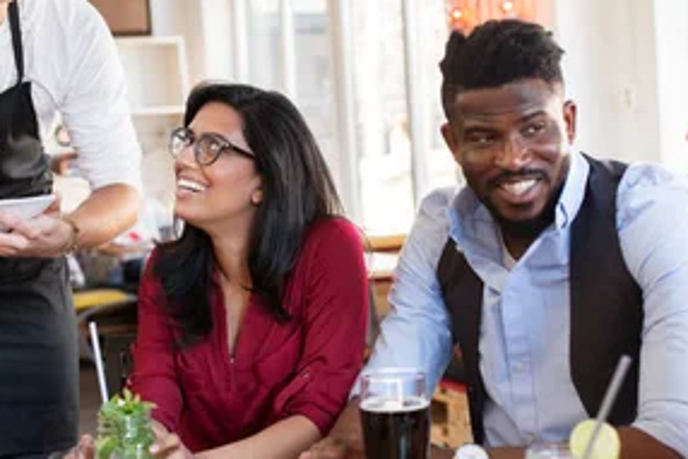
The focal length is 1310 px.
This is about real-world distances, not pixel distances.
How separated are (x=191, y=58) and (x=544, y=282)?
7.04 m

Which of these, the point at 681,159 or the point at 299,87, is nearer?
the point at 681,159

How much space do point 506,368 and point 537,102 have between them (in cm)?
44

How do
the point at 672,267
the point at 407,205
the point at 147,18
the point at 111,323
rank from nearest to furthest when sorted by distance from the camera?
the point at 672,267 → the point at 111,323 → the point at 407,205 → the point at 147,18

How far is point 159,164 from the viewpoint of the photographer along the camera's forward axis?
28.7 feet

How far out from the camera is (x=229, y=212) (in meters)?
2.45

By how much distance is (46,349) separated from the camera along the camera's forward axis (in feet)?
9.14

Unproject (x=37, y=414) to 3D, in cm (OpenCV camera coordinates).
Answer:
(-66, 40, 278)

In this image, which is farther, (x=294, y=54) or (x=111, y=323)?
(x=294, y=54)

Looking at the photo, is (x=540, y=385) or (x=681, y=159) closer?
(x=540, y=385)

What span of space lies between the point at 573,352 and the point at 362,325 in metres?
0.40

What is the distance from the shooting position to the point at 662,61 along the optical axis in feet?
16.5

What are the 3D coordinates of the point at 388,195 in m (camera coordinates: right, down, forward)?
(0.25, -0.19, 7.39)

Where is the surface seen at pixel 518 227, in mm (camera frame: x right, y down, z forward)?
(289, -5, 2215)

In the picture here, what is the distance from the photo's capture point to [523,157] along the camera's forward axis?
2141 millimetres

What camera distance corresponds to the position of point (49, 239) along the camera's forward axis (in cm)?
258

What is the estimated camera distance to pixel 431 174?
6.95 metres

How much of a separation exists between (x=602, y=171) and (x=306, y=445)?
668 millimetres

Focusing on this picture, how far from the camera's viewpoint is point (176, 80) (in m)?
8.82

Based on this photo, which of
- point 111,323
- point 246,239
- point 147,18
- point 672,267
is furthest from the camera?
point 147,18

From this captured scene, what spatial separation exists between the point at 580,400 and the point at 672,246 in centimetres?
29

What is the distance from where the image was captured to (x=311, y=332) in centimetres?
234

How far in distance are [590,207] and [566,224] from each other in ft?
0.16
